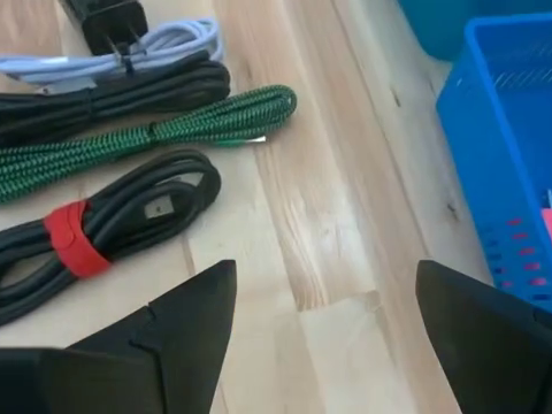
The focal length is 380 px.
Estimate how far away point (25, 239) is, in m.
0.161
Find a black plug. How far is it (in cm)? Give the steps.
Pixel: (109, 23)
Edges: (81, 27), (147, 27)
Size in the image = 147 - 81 = 66 px
Physical size ≈ 3.1 cm
Distance from the camera = focal length · physical size / size in the image = 380 · 3.1 / 66 = 17.8 cm
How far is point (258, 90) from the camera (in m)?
0.201
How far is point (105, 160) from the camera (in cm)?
18.5
